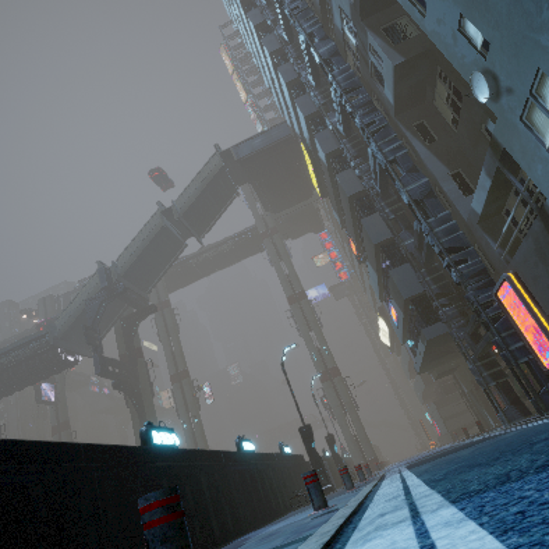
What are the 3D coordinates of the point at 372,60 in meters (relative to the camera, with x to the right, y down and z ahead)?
(4.25, -9.43, 19.48)

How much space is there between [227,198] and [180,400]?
22698mm

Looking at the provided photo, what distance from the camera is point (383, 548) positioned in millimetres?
2196

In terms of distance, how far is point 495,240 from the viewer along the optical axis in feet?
54.0

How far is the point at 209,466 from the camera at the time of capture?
1036 centimetres

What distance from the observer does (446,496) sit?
3.27m

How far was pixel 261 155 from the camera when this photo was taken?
3792 centimetres

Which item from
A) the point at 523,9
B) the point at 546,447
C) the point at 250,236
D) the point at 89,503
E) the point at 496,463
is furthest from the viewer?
the point at 250,236

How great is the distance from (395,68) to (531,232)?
8.59 metres

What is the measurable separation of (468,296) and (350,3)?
13484 millimetres

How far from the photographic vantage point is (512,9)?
9722 mm

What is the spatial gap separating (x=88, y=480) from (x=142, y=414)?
3350 centimetres

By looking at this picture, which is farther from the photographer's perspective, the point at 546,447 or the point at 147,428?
the point at 147,428

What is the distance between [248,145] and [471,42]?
27.2 meters

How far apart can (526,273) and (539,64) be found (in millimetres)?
7222

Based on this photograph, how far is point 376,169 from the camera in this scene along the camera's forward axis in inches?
750

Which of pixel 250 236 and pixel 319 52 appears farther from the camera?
pixel 250 236

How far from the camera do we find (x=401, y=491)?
5433 mm

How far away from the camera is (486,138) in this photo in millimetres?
16527

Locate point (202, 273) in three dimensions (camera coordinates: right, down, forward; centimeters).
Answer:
(-983, -22, 5947)

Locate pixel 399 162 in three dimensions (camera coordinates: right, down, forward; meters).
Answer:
(4.48, -4.12, 16.36)

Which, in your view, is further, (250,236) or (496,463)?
(250,236)

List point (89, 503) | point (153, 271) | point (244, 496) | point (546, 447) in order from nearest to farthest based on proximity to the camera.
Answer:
point (546, 447) < point (89, 503) < point (244, 496) < point (153, 271)
